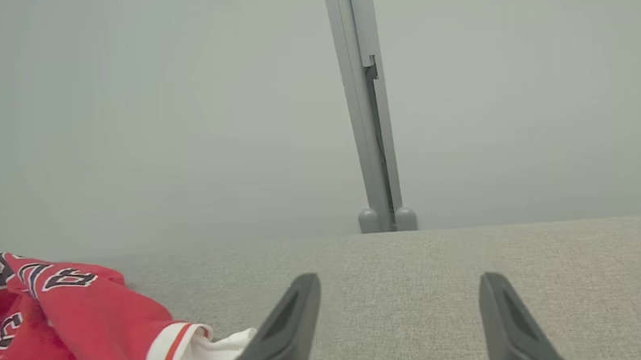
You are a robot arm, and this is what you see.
How far from the camera would you say point (144, 74) is (centimeters)? No need to be exact.
Somewhere near 77cm.
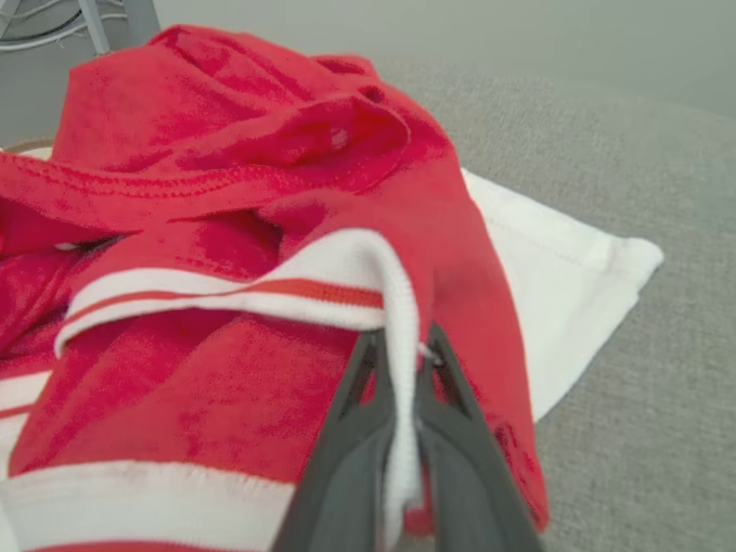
How far from the camera would you say point (26, 454) is (centimeters)? No need to be exact.
Somewhere near 13cm.
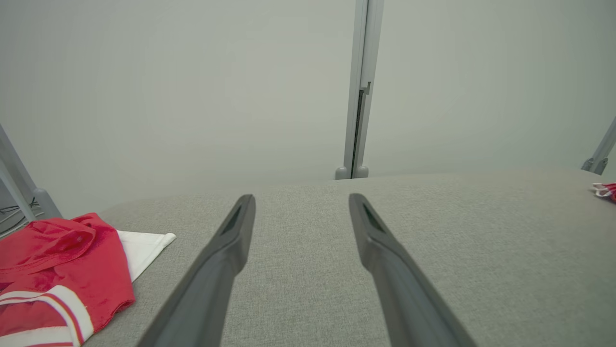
How far from the camera would you say point (279, 111) is (centimeters)? No need to be exact.
Somewhere near 68cm.
